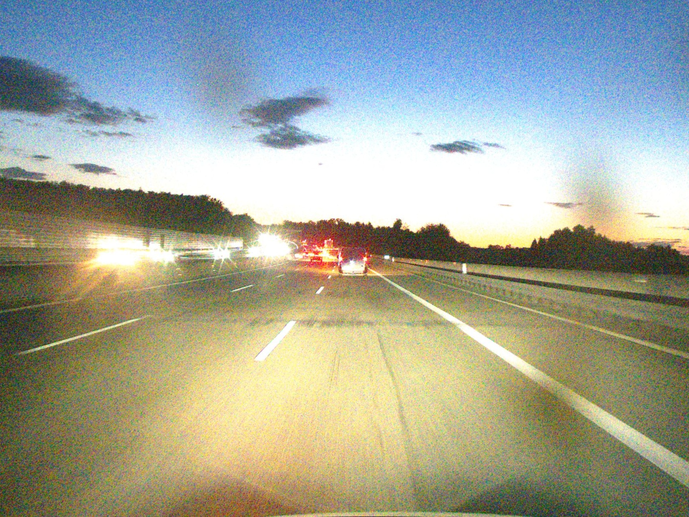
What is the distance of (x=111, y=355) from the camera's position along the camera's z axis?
10.6 metres

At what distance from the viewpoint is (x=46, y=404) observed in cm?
719

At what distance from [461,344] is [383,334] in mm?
1886

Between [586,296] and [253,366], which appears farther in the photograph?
[586,296]

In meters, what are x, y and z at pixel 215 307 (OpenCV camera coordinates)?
(-3.66, 1.33, 19.92)

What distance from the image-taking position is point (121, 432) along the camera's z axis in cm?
610

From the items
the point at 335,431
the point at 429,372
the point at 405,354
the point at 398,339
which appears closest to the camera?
the point at 335,431

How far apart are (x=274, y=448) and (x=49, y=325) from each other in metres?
10.6

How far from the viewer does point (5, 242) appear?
2365 inches

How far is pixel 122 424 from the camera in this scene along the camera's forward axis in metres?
6.35

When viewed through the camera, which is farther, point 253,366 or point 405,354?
point 405,354

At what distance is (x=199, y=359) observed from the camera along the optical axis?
411 inches

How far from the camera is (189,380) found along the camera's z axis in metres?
8.69

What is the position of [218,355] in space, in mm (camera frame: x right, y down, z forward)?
(-1937, 1419, 10791)

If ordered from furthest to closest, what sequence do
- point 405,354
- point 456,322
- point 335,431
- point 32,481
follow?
point 456,322
point 405,354
point 335,431
point 32,481

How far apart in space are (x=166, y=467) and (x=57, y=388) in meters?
3.46

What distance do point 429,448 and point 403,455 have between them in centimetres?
24

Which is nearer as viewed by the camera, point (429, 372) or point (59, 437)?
point (59, 437)

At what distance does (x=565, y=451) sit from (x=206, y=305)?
1645 cm

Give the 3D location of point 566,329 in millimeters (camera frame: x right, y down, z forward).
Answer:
(4942, 1503, 15268)

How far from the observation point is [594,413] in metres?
7.01

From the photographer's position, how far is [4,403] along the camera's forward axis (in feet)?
23.6

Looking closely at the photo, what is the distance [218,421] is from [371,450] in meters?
1.60
